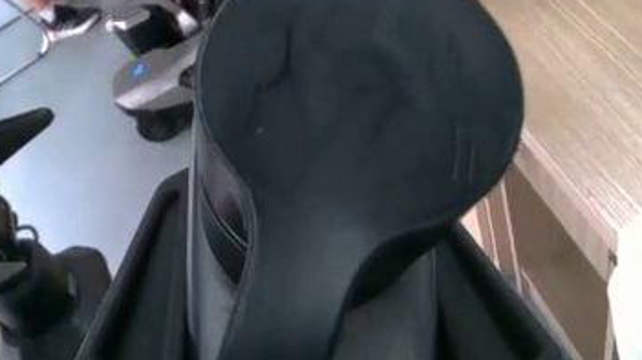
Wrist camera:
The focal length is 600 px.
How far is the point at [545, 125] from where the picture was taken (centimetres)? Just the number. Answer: 65.4
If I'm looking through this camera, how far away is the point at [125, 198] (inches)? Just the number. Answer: 72.6
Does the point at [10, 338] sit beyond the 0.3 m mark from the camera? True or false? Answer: true
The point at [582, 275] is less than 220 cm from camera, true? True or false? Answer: true
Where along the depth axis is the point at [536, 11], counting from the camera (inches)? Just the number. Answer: 29.5
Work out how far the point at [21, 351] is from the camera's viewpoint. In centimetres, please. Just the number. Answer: 58.0
